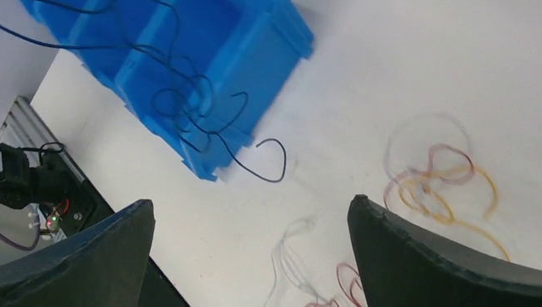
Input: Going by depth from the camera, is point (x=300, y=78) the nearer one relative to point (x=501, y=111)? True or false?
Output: False.
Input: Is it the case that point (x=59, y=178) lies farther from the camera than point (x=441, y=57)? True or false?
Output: True.
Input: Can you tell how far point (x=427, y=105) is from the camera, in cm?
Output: 38.4 centimetres.
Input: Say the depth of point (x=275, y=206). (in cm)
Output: 43.8 centimetres.
